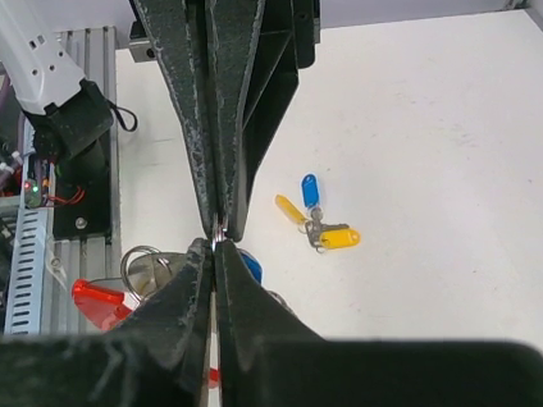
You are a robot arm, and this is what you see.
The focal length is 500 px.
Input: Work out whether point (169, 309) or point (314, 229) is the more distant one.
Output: point (314, 229)
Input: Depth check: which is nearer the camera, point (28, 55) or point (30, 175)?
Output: point (28, 55)
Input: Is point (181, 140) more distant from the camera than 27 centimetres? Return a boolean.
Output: true
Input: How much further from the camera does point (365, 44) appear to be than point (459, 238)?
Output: 20.0 centimetres
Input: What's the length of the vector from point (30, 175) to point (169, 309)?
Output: 61.4 centimetres
